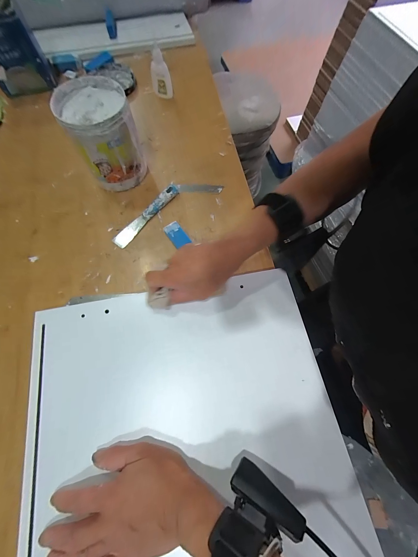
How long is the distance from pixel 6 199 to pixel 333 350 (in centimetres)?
58.5

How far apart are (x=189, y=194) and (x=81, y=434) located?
37.4 cm

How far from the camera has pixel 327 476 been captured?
244 mm

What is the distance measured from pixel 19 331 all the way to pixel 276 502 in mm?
370

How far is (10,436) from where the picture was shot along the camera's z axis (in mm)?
274

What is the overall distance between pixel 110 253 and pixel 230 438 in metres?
0.303

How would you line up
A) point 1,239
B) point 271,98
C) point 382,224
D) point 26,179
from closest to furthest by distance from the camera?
point 382,224 → point 1,239 → point 26,179 → point 271,98

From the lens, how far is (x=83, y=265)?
343 millimetres

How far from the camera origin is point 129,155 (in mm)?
343

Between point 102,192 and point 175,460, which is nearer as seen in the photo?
point 175,460

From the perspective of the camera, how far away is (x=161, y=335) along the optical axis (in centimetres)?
30.2

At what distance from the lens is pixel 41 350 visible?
293mm

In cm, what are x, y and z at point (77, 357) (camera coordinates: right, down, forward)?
(-17.4, 10.4, 29.4)

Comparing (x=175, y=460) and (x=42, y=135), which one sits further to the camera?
(x=42, y=135)

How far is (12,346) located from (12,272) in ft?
0.361

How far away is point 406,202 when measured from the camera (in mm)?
279

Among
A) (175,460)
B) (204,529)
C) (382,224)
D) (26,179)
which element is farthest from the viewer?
(26,179)

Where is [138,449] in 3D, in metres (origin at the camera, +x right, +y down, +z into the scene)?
(-0.075, 0.182, 0.236)

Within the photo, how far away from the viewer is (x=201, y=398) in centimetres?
27.5

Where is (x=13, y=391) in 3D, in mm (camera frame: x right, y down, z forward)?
(-256, 148, 291)

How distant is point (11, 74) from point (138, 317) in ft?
1.783

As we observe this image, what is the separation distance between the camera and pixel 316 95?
1136 mm

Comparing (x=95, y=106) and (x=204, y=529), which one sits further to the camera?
(x=95, y=106)
